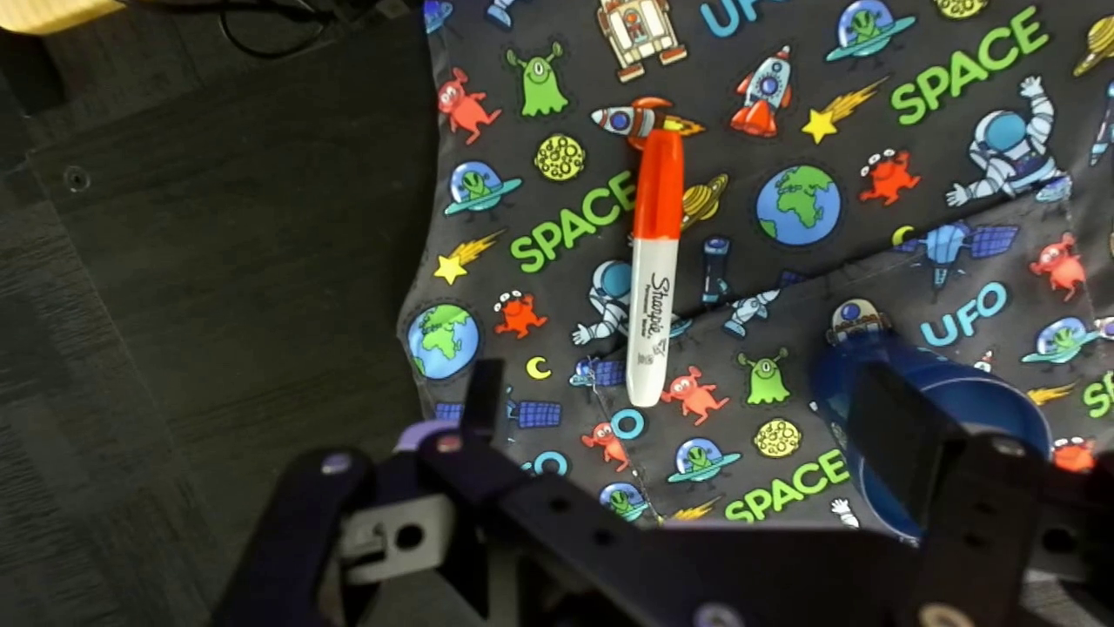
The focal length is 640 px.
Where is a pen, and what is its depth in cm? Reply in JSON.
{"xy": [659, 192], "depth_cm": 29.7}
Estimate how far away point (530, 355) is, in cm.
33.8
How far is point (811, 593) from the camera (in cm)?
8.4
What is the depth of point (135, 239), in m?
0.331
